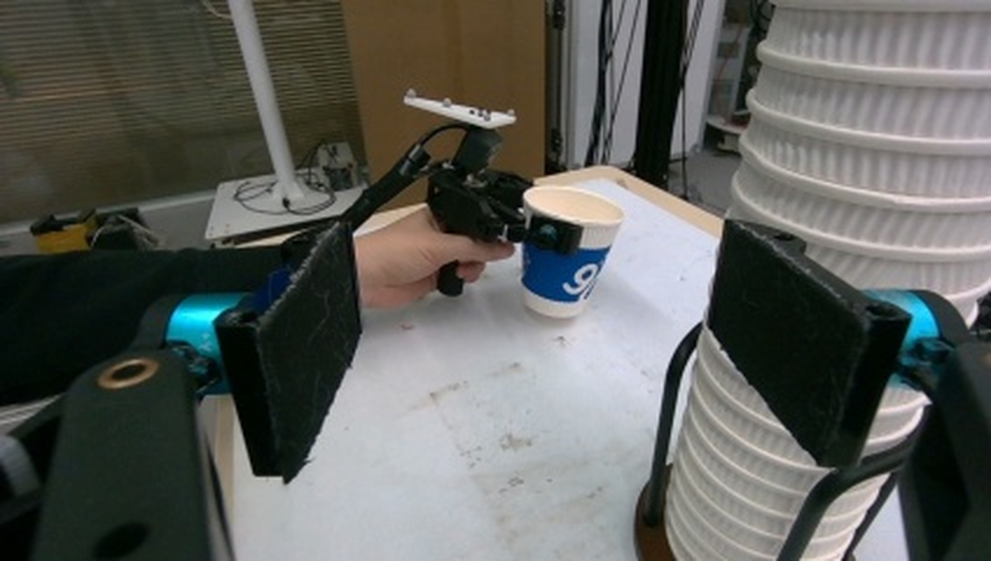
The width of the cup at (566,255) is 6.5cm.
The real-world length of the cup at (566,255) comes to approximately 10.9cm.
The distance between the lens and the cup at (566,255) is 38.8cm.
